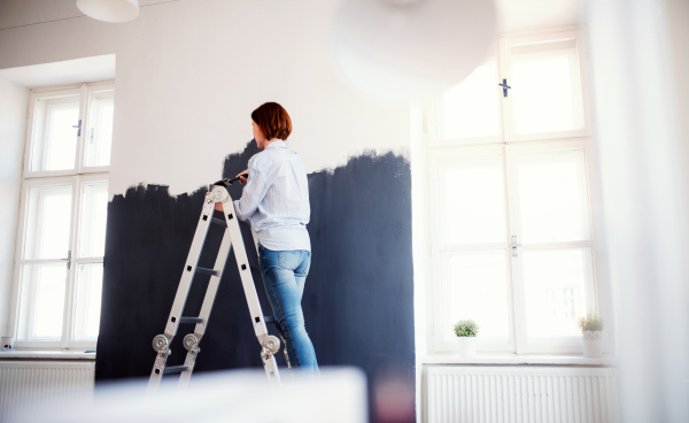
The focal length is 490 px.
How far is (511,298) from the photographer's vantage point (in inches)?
102

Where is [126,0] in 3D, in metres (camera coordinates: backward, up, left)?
(-2.36, 1.00, 1.04)

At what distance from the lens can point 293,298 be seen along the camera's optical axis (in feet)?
6.38

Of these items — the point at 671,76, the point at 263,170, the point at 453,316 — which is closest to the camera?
the point at 671,76

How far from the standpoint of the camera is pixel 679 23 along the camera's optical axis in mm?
2375

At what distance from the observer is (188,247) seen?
8.91 ft

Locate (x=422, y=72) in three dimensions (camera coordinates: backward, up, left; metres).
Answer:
(-2.69, 0.75, -0.42)

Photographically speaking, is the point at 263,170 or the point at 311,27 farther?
the point at 311,27

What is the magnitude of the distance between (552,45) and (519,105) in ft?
1.30

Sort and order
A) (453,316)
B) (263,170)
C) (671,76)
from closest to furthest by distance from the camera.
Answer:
(671,76) < (263,170) < (453,316)

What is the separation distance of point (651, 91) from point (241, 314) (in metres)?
2.34

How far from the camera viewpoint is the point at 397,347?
2.36 metres

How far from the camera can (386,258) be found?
245cm

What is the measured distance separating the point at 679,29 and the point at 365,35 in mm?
1525

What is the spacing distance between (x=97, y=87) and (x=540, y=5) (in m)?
2.90

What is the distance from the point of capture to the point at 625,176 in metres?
0.50

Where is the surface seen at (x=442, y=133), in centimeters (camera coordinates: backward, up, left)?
(-287, 45, -57)

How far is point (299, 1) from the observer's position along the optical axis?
2.76 metres

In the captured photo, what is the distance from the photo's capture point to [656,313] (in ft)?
1.57

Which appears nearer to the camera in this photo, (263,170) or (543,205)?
(263,170)

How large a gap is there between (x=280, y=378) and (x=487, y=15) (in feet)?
7.18

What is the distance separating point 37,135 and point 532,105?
3358 millimetres

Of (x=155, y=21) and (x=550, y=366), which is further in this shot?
(x=155, y=21)
